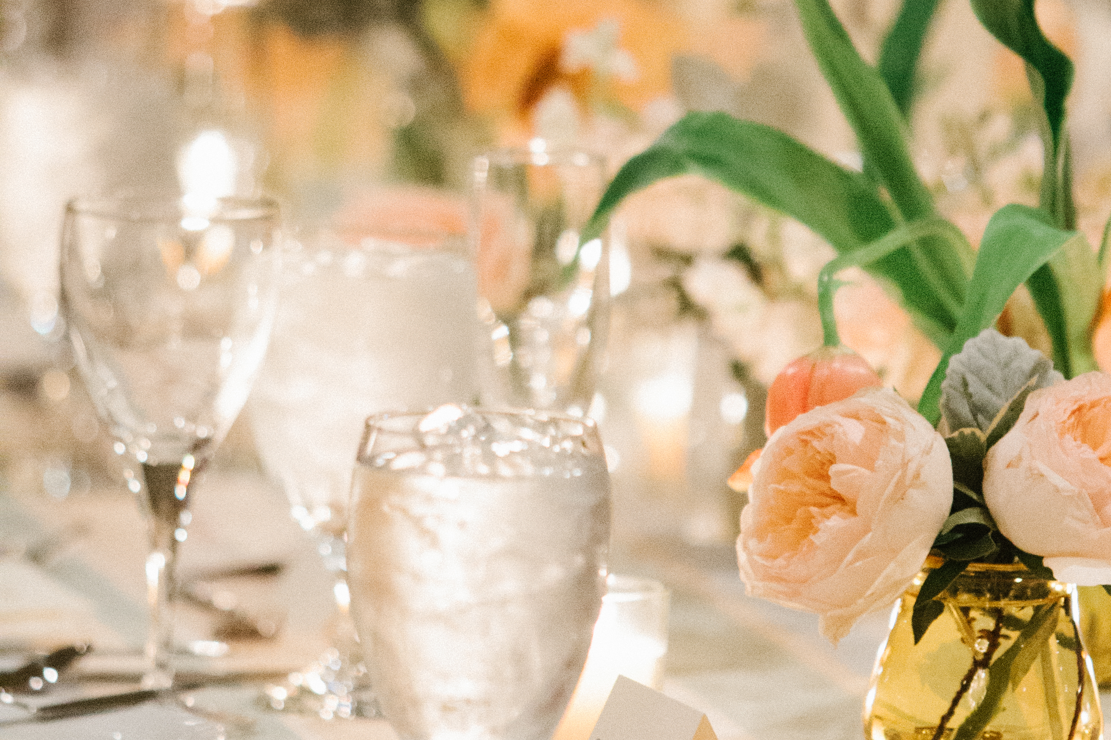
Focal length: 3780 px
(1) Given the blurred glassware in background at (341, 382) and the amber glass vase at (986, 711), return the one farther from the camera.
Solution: blurred glassware in background
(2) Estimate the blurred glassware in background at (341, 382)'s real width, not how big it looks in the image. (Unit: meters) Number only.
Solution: 0.08
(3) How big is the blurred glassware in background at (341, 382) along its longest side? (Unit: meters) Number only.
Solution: 0.18
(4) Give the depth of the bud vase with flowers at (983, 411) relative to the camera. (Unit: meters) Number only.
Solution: 1.21
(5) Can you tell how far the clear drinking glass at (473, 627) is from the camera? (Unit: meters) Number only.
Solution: 1.07
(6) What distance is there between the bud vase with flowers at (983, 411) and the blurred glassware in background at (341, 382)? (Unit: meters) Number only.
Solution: 0.30
